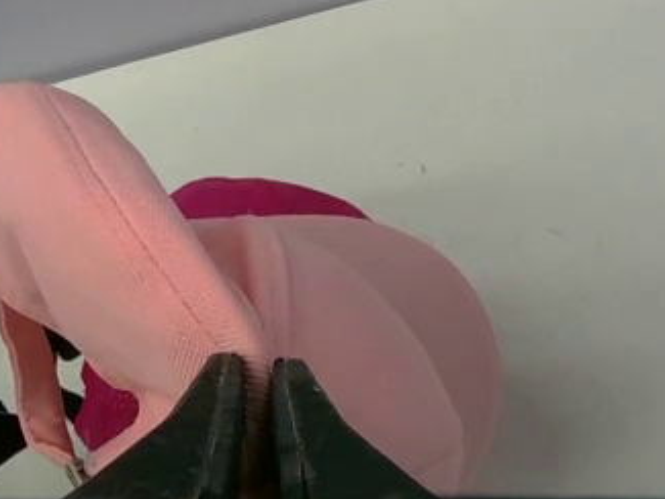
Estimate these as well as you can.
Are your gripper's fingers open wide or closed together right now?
Closed, or nearly closed
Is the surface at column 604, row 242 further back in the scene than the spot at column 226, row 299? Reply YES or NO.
YES
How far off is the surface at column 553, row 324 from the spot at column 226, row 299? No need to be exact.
approx. 40 cm
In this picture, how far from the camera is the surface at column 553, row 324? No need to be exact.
approx. 52 cm
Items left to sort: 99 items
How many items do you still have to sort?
99 items
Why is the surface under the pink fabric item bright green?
The surface isn't bright green; it is off-white.
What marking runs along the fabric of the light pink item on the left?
A line of stitching
